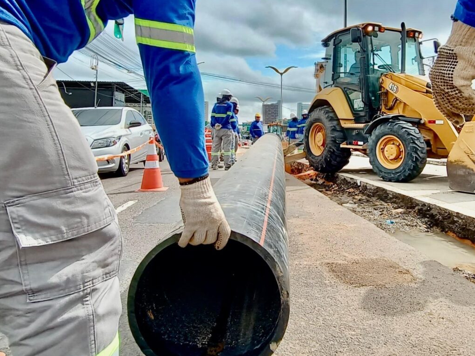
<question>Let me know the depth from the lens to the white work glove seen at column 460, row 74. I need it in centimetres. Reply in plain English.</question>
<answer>The camera sees the white work glove seen at column 460, row 74 at a depth of 95.1 centimetres.</answer>
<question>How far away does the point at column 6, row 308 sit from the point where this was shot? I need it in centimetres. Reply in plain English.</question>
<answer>Seen from the camera, the point at column 6, row 308 lies at a depth of 77.3 centimetres.</answer>
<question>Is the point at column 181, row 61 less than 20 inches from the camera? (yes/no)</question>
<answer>No</answer>
